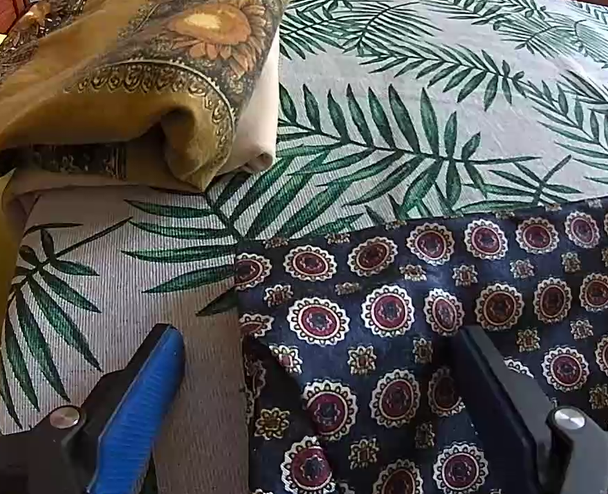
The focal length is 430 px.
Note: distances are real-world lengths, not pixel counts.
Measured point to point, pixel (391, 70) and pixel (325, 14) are 88 millimetres apart.
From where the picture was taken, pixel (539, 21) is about 290 millimetres away.
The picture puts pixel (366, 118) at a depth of 189 millimetres.
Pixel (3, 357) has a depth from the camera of 113 millimetres.
